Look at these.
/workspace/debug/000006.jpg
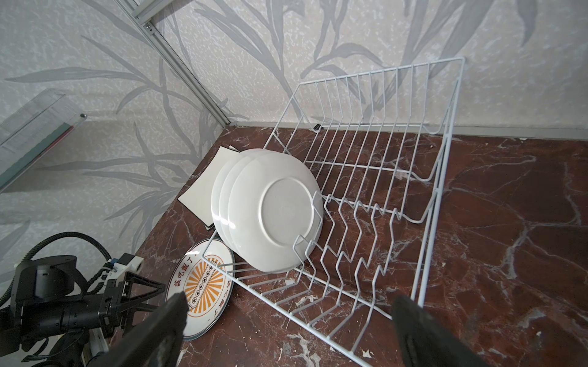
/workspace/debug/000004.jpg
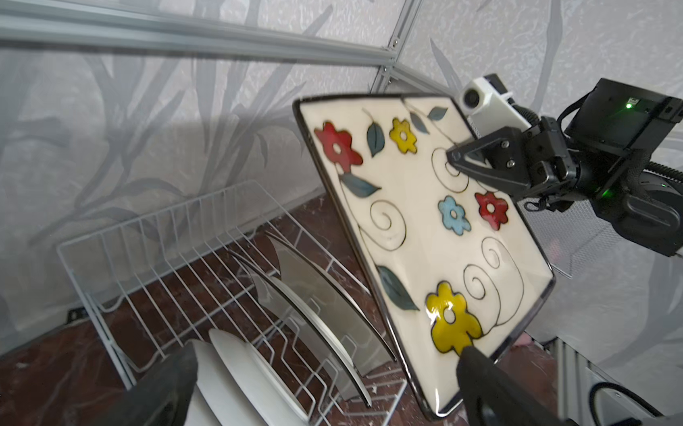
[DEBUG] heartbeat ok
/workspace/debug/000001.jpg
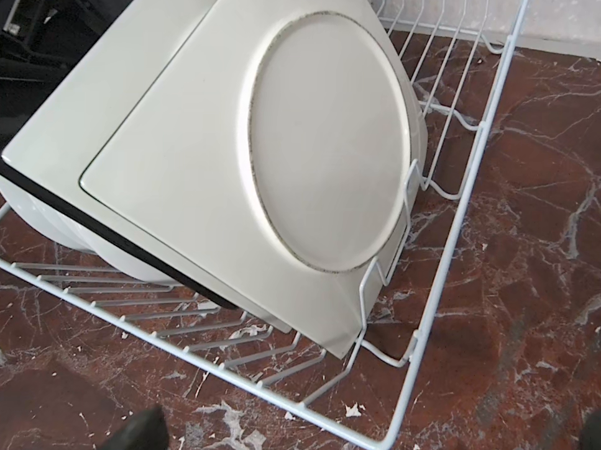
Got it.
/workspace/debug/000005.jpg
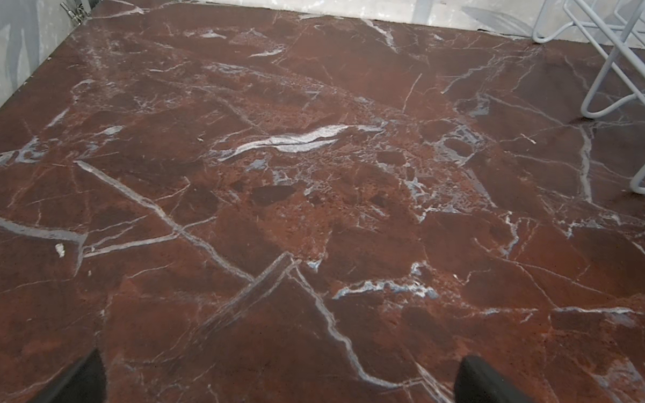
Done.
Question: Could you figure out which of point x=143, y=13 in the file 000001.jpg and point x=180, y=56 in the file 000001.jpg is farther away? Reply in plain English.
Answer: Depth comparison of point x=143, y=13 in the file 000001.jpg and point x=180, y=56 in the file 000001.jpg: the farther is point x=143, y=13 in the file 000001.jpg.

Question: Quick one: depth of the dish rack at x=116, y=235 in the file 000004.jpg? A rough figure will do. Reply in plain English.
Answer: Seen from the camera, the dish rack at x=116, y=235 in the file 000004.jpg lies at a depth of 16in.

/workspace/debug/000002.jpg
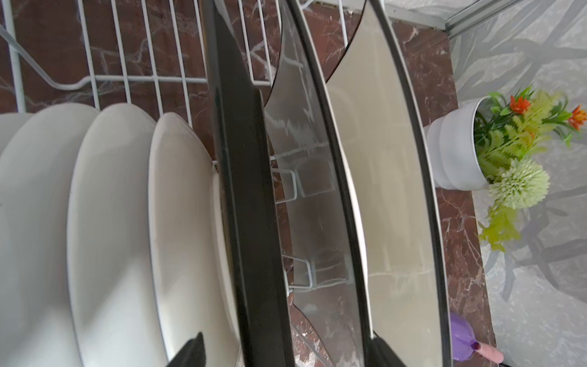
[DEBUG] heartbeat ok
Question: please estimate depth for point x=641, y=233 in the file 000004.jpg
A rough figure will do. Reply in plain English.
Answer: Point x=641, y=233 in the file 000004.jpg sits 12in from the camera.

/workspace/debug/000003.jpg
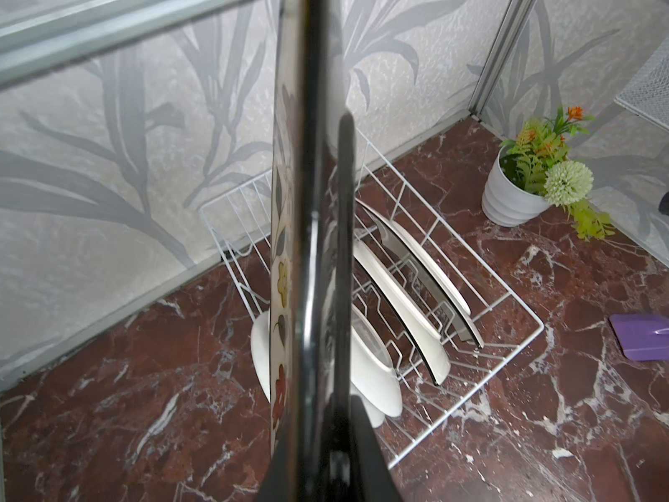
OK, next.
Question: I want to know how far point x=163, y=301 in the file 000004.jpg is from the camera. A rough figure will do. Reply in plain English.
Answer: The depth at point x=163, y=301 in the file 000004.jpg is 18in.

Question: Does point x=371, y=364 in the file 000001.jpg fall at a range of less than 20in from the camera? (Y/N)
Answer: Y.

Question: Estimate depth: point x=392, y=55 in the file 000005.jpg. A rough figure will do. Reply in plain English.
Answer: Point x=392, y=55 in the file 000005.jpg appears at a camera distance of 13in.

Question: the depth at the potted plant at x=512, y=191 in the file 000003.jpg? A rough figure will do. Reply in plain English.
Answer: From the lens, the potted plant at x=512, y=191 in the file 000003.jpg is about 19in away.

